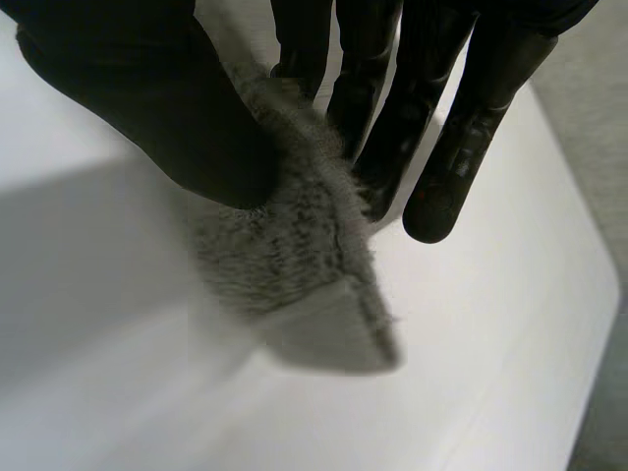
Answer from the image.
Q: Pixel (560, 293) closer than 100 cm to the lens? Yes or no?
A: Yes.
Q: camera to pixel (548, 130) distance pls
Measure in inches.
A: The distance between the lens and pixel (548, 130) is 23.6 in.
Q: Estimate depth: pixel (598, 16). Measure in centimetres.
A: From the viewpoint of this photo, pixel (598, 16) is 52.3 cm away.
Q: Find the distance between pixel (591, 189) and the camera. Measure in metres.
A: The distance from the camera to pixel (591, 189) is 0.603 m.
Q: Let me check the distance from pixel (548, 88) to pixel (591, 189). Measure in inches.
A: A string stretched from pixel (548, 88) to pixel (591, 189) would measure 6.7 in.
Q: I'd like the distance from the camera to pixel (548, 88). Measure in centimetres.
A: Pixel (548, 88) has a depth from the camera of 59.0 cm.
